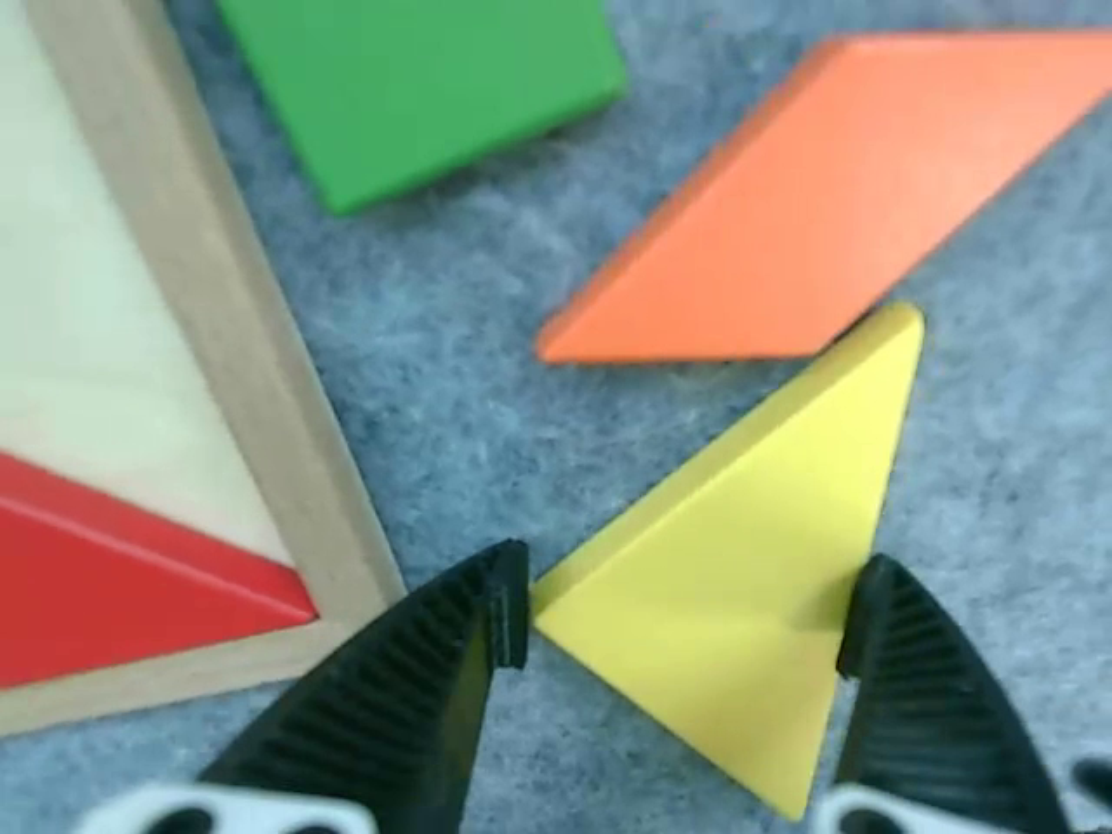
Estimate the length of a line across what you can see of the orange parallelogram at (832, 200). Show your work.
Actual size ≈ 2.5 cm
Edge pixels: (754, 113), (900, 276)
Size in pixels = √((900 - 754)² + (276 - 113)²) = 219 px
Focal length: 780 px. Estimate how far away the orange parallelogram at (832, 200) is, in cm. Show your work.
Depth = focal length · actual size / size in pixels = 780 · 2.5 / 219 = 8.9 cm
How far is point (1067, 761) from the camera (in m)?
0.15
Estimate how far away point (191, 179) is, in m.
0.08
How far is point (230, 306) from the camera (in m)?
0.09
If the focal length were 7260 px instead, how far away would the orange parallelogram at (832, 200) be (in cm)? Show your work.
Depth = focal length · actual size / size in pixels = 7260 · 2.5 / 219 = 82.9 cm
